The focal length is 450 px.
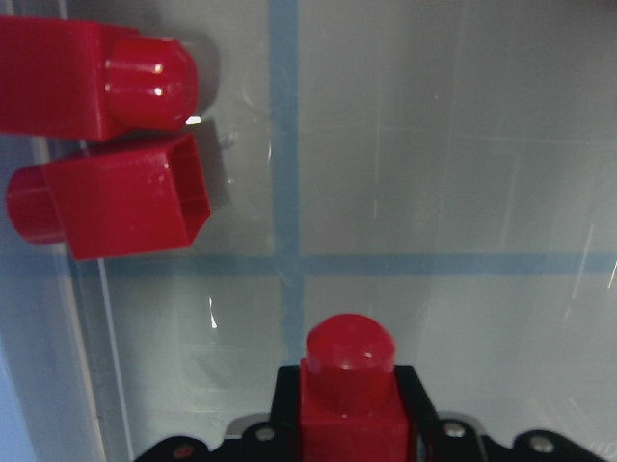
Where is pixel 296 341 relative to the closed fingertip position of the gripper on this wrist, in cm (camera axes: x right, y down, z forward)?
(-1.9, -1.0, 3.4)

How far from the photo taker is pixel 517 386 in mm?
208

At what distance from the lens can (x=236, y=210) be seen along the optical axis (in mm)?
172

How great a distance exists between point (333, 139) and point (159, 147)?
2.49 inches

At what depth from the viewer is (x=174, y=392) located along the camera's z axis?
0.202 metres

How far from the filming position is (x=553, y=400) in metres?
0.212

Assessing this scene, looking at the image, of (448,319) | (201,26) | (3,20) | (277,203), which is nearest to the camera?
(3,20)

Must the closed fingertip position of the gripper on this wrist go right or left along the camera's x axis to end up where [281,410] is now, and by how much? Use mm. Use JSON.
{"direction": "left", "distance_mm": 20}

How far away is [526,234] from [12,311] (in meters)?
0.195

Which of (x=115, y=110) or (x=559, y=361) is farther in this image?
(x=559, y=361)

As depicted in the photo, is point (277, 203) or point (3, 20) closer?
point (3, 20)

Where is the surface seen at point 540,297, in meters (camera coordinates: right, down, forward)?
(0.098, 0.028, 0.191)

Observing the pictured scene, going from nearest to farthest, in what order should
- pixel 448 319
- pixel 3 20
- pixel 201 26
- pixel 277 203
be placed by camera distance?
pixel 3 20 → pixel 201 26 → pixel 277 203 → pixel 448 319

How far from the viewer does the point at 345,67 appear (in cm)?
15.5

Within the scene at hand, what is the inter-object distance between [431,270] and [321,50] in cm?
9.6

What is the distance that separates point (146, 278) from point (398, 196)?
4.18 inches

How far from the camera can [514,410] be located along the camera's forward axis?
0.213 meters

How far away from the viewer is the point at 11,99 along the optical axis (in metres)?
0.119

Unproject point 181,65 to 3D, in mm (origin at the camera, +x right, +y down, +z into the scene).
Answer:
(-37, -47, 127)

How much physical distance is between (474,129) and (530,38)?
3.4cm

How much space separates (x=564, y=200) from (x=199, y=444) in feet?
0.515

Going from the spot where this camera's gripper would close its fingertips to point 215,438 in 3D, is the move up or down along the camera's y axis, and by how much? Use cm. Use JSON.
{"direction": "down", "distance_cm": 4.1}

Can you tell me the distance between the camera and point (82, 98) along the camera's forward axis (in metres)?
0.119

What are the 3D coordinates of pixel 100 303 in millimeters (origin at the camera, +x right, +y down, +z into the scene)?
(-87, 29, 184)

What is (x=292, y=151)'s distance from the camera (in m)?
0.164

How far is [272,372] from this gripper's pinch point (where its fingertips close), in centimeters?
5.0

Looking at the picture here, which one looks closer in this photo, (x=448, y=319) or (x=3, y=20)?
(x=3, y=20)
